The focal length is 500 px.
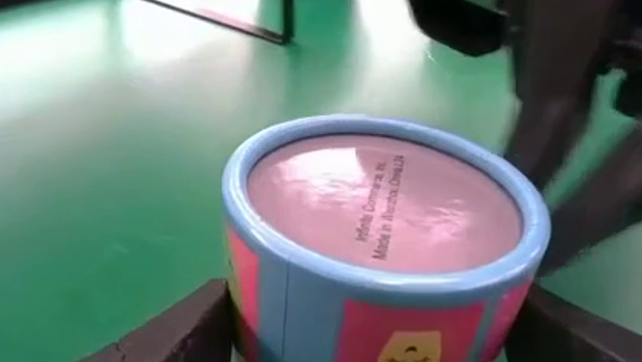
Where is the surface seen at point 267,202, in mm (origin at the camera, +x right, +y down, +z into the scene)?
(-10, 4, 91)

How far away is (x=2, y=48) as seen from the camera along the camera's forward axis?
305 mm

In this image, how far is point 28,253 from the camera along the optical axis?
160 mm

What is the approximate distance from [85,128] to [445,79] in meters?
0.194

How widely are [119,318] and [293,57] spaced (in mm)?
208

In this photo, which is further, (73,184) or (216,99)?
(216,99)

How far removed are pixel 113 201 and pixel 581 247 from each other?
0.155 m

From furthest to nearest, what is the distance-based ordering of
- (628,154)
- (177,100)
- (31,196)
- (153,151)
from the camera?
(177,100)
(153,151)
(31,196)
(628,154)

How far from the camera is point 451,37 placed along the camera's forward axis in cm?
19.2

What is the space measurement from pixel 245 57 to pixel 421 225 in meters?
0.241

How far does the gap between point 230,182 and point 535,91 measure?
0.086 m

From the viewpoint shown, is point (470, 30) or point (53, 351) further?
point (470, 30)

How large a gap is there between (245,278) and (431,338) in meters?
0.032

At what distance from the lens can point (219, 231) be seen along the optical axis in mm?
174

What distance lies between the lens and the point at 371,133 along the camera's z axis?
0.378ft

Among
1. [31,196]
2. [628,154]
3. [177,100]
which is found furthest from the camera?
[177,100]

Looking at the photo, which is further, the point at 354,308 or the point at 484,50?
the point at 484,50

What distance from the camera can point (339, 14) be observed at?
0.380 m

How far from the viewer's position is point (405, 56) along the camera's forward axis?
320mm

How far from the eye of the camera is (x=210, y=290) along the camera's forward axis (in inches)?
3.83

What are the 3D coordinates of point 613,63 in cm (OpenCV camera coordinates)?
(8.4, -3.3, 14.4)

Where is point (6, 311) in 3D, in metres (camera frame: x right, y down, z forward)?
(-0.090, 0.038, 0.140)

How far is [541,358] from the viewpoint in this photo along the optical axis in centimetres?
8.5
